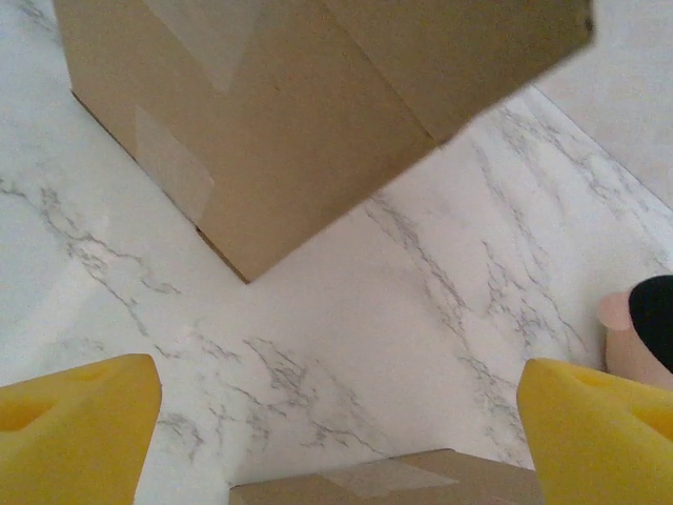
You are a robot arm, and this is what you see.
- Okay, point (259, 44) versus point (299, 478): which one's closer to the camera?
- point (259, 44)
- So how far is point (444, 249) from point (299, 478)?
- 0.168 meters
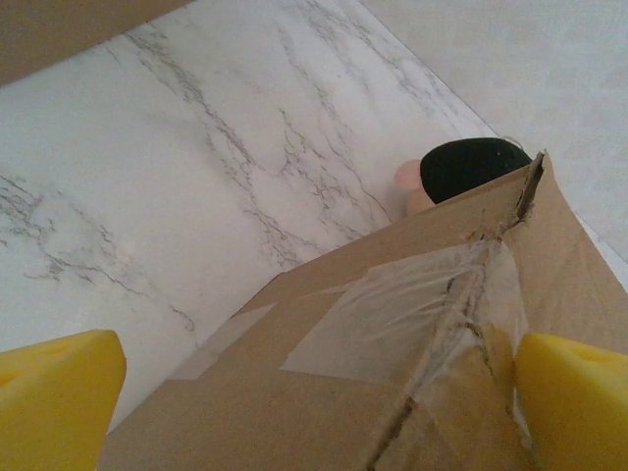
- Okay, point (251, 172) versus point (301, 65): which one's closer to the camera?
- point (251, 172)
- So how far is point (251, 172) from point (306, 439)?
- 0.196 meters
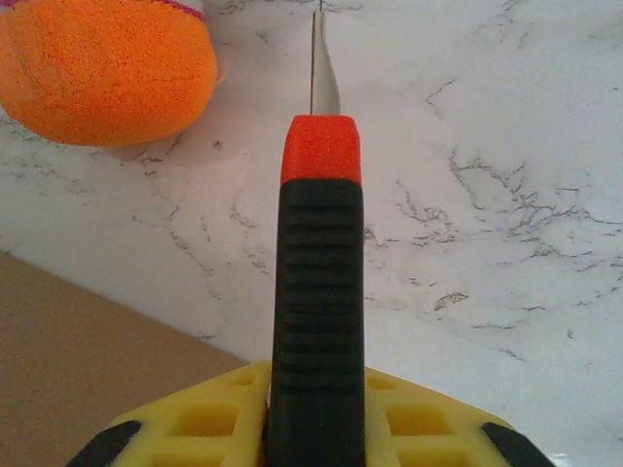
- Okay, point (392, 356) versus point (59, 96): which one's closer to the camera?
- point (59, 96)
- So how far is point (548, 350) from point (402, 201)?
- 0.087 meters
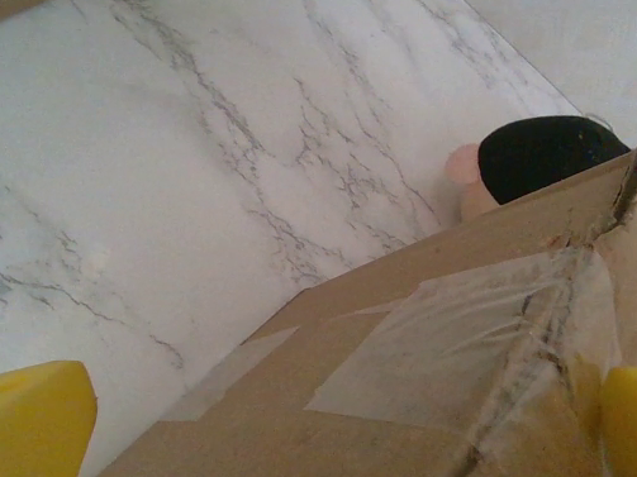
- Okay, point (431, 14) versus point (36, 28): which one's closer to the camera?
- point (36, 28)
- So how far is point (465, 263) from point (556, 385)?
- 0.057 meters
